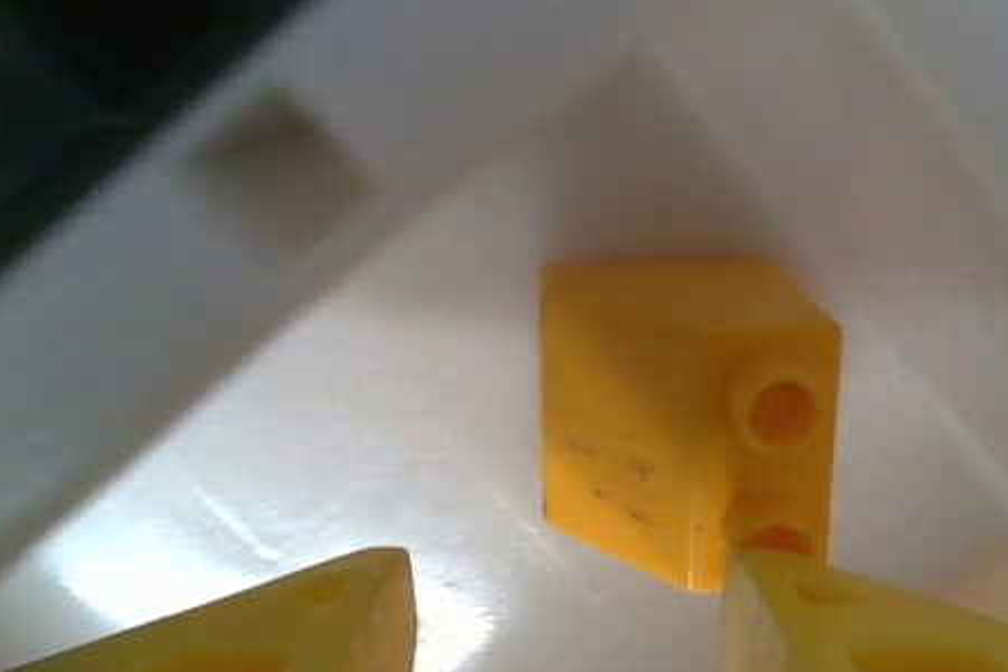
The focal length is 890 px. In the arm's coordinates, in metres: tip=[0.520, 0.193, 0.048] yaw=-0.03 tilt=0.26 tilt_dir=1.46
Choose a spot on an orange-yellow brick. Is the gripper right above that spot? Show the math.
Orange-yellow brick: at (684, 406)
Where the gripper would land: (566, 513)
Error right in the image: about 0.012 m
Error up in the image: about 0.020 m
Image right, in the arm's axes = (cos(yaw), sin(yaw)) = (cos(-0.03), sin(-0.03)) = (1.000, -0.030)
Image up, in the arm's axes = (-sin(yaw), cos(yaw)) = (0.030, 1.000)
Move = error right * image right + error up * image up = 0.012 * (1.000, -0.030) + 0.020 * (0.030, 1.000) = (0.013, 0.020) m
Target = tip + move = (0.520, 0.193) + (0.013, 0.020) = (0.533, 0.213) m
Length of the move = sqrt(0.013^2 + 0.020^2) = 0.024 m
Lined up (within 0.02 m)? 0.024 >= 0.02, so no
